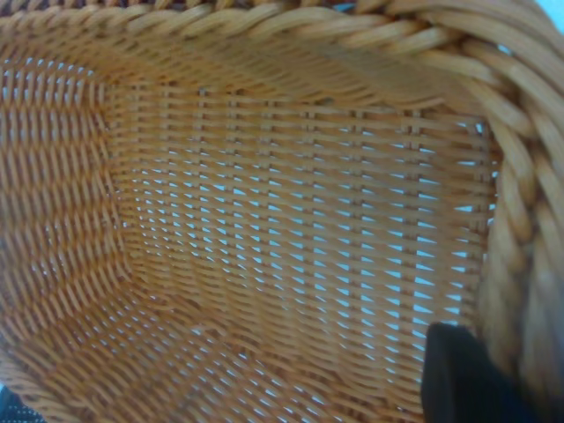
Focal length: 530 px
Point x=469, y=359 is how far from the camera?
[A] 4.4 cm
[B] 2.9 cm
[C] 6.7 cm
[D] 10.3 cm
D
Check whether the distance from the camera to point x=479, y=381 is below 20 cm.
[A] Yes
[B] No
A
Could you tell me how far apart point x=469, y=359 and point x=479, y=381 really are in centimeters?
0.8 cm
